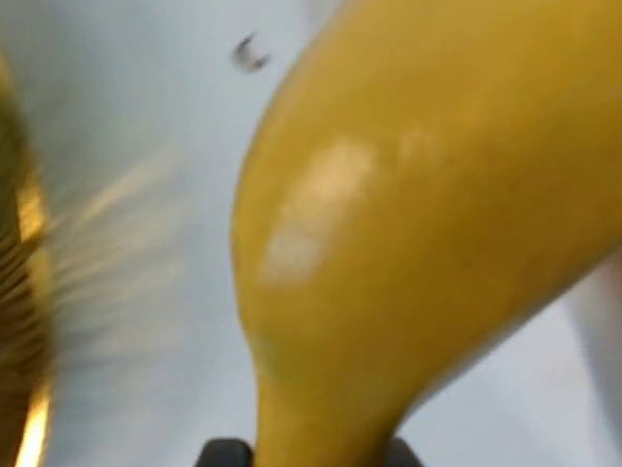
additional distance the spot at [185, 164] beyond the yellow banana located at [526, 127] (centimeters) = 18.5
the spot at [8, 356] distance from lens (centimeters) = 25.8
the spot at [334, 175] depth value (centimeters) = 7.6
